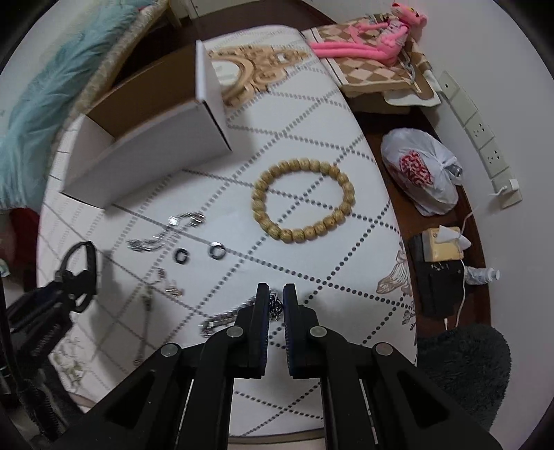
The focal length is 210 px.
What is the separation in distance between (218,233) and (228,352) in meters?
0.119

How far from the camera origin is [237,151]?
0.188 meters

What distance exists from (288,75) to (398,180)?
1.585 ft

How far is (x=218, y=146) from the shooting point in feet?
0.580

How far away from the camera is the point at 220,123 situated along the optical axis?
0.532 ft

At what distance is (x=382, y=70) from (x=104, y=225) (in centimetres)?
78.2

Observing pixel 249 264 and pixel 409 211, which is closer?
pixel 249 264

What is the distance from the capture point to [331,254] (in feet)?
0.523

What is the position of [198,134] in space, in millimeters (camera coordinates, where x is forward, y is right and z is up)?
(153, -63, 82)

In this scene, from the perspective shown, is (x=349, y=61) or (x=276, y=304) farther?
(x=349, y=61)

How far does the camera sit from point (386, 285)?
0.487 feet

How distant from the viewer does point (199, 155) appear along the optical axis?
182 millimetres

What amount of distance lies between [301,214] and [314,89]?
150 mm

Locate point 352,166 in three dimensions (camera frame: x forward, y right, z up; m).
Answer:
(0.171, 0.067, 0.060)

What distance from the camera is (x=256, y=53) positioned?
0.223 meters

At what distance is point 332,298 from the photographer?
153 millimetres

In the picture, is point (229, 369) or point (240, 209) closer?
point (229, 369)
